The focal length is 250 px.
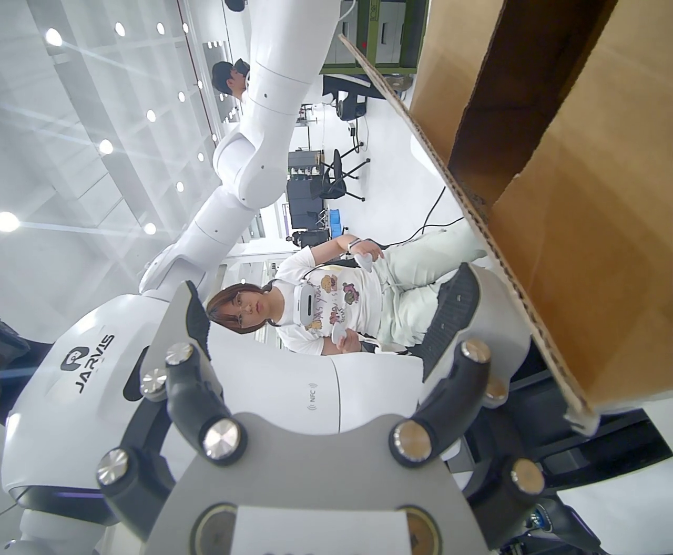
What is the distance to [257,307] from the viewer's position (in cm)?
101.9

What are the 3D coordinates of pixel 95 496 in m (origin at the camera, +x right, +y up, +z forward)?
(-0.247, -0.244, 0.235)

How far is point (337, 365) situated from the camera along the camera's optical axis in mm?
417

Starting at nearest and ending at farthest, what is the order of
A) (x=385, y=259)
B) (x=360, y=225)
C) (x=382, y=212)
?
1. (x=385, y=259)
2. (x=382, y=212)
3. (x=360, y=225)

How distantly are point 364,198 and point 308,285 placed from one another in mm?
2752

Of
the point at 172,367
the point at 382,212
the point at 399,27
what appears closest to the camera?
the point at 172,367

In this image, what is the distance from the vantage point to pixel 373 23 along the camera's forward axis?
131.5cm

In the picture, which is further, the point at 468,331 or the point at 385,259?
the point at 385,259

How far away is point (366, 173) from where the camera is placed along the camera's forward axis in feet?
10.569

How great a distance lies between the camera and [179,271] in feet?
1.591

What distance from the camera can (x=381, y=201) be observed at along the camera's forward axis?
109.36 inches

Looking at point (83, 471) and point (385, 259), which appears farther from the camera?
point (385, 259)

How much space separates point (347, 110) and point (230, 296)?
2808mm

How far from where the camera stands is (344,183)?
3.589m

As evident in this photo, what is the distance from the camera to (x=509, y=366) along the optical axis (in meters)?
0.073

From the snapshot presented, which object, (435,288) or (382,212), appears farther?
(382,212)

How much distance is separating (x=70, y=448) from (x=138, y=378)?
0.089 meters

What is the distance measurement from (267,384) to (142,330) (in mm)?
183

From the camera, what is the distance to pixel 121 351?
292mm

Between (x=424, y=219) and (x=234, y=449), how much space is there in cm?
200.3

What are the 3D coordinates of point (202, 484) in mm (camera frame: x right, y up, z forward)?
(-26, -45, 49)

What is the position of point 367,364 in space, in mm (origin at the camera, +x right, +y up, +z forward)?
(68, -162, 423)

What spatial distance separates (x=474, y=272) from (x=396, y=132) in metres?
2.498
